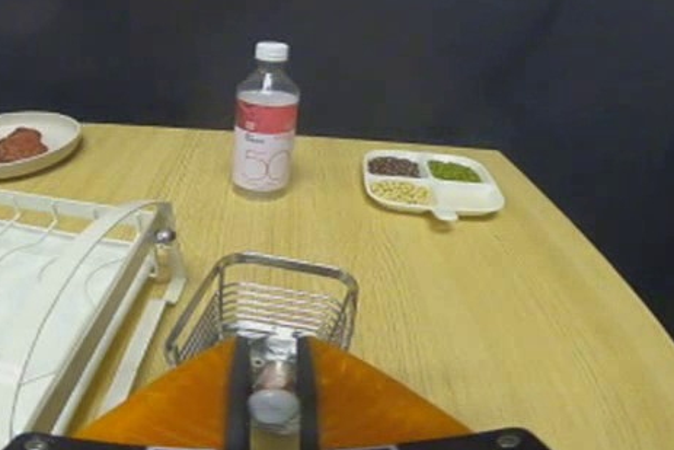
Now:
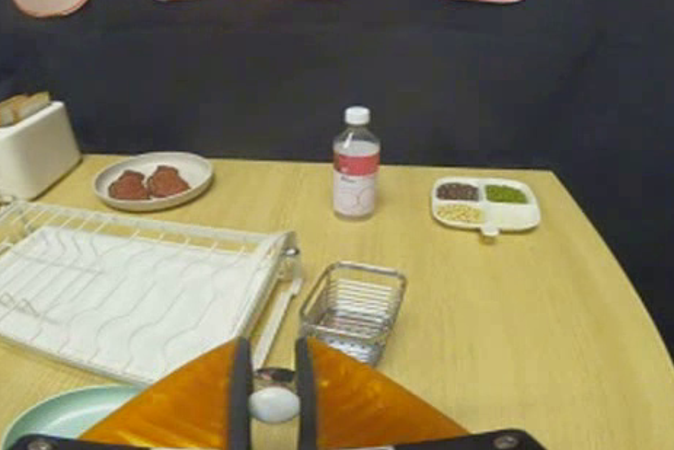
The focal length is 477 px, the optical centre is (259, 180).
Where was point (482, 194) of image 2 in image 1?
[425, 171]
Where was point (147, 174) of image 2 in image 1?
[1, 136]
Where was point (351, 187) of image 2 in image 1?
[259, 149]
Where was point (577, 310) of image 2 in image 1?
[570, 316]
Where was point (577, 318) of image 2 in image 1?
[573, 326]
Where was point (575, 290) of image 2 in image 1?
[562, 290]
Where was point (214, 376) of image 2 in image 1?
on the gripper
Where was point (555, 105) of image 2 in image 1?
[508, 78]
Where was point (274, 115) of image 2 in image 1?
[169, 76]
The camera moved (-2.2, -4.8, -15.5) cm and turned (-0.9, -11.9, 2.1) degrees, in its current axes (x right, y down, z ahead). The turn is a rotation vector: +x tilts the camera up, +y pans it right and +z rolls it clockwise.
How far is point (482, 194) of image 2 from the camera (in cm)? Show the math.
Same point in image 1: (425, 171)
Lens distortion: too large to triangulate
Estimated depth ≈ 63.2 cm
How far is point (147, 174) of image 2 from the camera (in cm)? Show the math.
Same point in image 1: (1, 136)
Lens distortion: too large to triangulate
Estimated depth ≈ 77.5 cm
